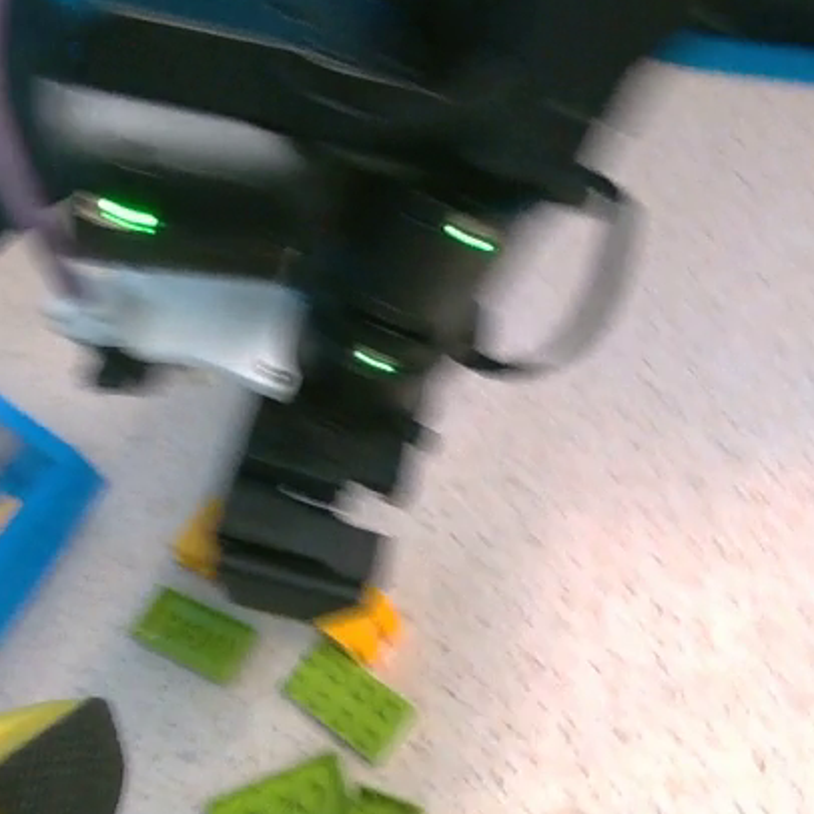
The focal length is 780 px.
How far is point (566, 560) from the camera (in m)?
0.42
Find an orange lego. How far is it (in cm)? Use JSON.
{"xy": [373, 628], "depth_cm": 38.5}
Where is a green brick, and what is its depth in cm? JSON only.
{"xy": [293, 804], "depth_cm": 35.4}
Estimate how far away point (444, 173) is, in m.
0.19
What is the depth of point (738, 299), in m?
0.51
